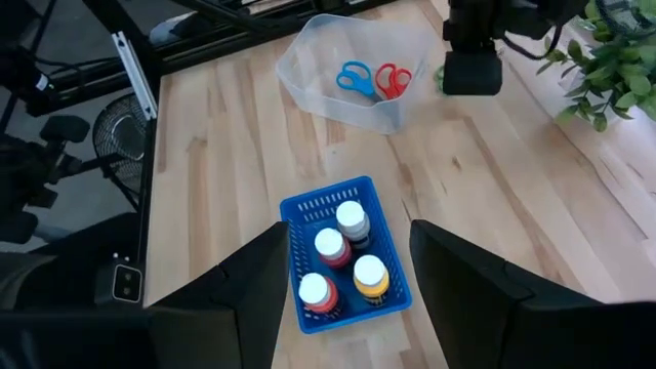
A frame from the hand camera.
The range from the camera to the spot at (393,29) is 56.3cm.
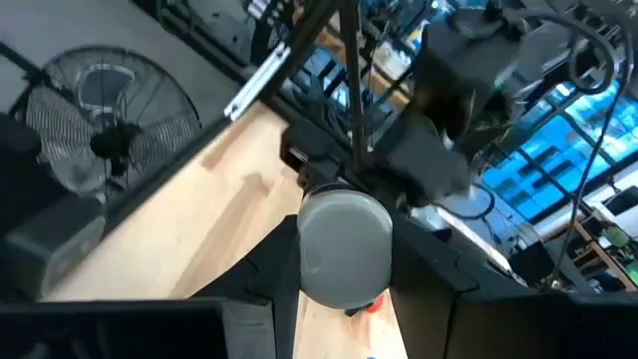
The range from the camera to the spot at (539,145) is 438.1cm.
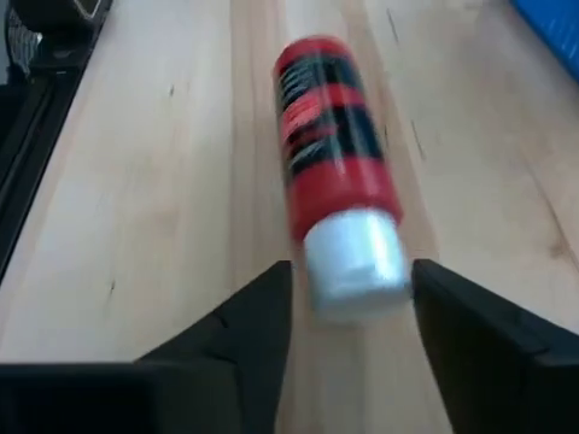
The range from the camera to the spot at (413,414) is 10.3cm.
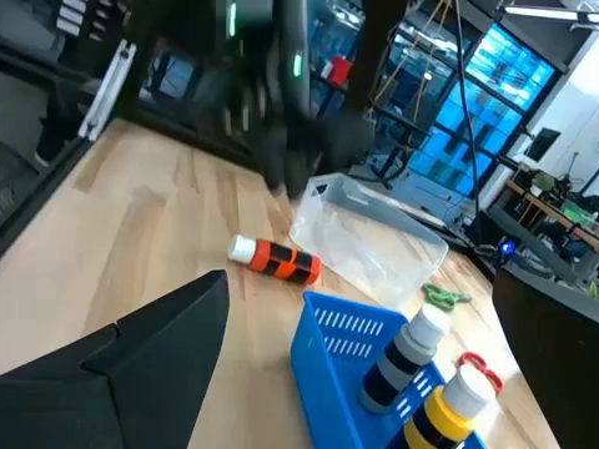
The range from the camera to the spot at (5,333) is 25.9cm.
